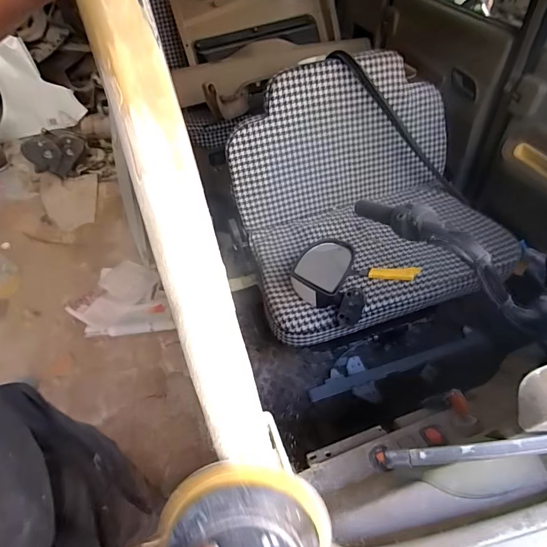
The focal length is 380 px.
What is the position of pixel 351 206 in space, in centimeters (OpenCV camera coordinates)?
(24.2, -20.9, 118.0)

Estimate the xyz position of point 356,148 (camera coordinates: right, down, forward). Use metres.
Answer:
(0.247, -0.374, 1.130)

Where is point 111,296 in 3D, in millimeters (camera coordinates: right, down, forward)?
(-749, 107, 1749)

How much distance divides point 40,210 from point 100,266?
620 millimetres

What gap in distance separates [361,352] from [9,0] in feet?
3.678

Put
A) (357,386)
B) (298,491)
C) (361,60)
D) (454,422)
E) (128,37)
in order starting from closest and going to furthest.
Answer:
(128,37), (298,491), (454,422), (361,60), (357,386)

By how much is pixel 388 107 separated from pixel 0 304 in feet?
5.997

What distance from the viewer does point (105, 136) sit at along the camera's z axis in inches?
102.09

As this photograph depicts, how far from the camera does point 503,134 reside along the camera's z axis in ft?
3.538

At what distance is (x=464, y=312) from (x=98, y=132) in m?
2.488

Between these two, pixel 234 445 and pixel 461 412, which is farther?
pixel 461 412

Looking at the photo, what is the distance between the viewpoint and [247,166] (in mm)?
1041

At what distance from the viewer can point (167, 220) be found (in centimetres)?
24.1

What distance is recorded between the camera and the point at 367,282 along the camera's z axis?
0.970m

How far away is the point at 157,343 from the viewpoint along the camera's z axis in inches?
61.25

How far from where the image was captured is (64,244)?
2.028 m

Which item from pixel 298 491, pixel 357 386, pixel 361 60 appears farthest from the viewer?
pixel 357 386

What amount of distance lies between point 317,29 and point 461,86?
2.330ft

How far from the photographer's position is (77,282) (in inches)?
72.20

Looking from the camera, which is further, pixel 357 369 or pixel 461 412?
pixel 357 369

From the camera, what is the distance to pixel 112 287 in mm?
1773

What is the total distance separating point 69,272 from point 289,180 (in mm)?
1347

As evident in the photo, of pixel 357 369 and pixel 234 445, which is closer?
pixel 234 445
